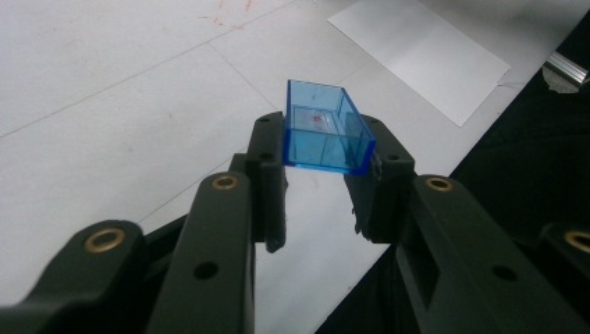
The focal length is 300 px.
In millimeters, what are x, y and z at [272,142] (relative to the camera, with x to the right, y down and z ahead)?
(-7, -8, 96)

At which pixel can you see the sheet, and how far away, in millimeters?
(423,42), 278 millimeters

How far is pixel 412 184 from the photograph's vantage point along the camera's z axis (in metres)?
0.083

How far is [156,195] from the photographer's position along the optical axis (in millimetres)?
172

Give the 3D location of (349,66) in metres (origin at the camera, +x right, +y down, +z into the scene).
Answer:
(0.046, -0.083, 0.248)

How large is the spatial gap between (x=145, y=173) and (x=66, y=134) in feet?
0.179

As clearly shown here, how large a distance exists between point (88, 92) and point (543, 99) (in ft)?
1.327

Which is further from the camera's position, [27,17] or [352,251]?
[27,17]

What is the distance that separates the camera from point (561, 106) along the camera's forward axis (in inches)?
11.59

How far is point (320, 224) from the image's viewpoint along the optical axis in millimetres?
181

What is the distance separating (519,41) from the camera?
1.002 feet

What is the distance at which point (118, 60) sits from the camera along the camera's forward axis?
0.211 m

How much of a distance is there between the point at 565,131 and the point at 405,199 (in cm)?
25.4

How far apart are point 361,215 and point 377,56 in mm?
201

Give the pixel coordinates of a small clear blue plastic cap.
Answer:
[323, 118]

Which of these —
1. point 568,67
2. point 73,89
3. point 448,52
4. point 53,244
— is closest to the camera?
point 53,244

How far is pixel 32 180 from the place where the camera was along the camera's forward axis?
164mm

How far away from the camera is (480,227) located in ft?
0.213

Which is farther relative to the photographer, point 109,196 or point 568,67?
point 568,67
